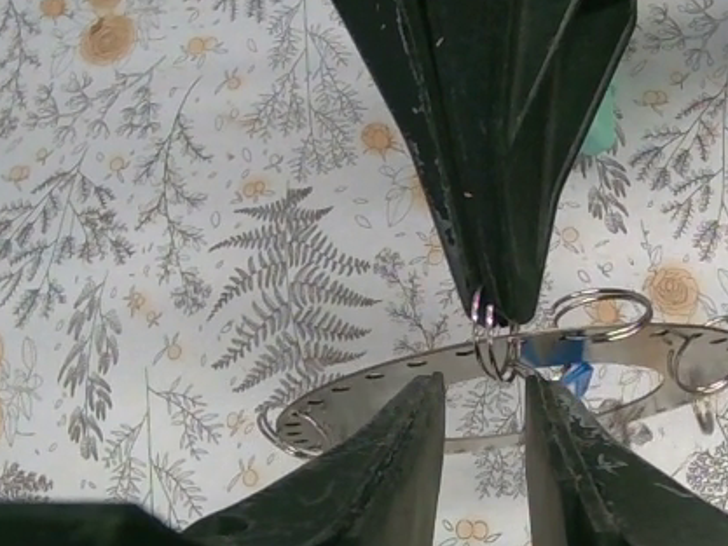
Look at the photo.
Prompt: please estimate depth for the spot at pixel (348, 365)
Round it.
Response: 42 cm

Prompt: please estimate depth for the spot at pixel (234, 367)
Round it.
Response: 44 cm

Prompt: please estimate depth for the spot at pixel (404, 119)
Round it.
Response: 14 cm

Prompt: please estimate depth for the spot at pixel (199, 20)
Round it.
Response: 53 cm

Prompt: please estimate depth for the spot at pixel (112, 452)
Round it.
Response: 44 cm

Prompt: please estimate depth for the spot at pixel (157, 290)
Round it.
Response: 47 cm

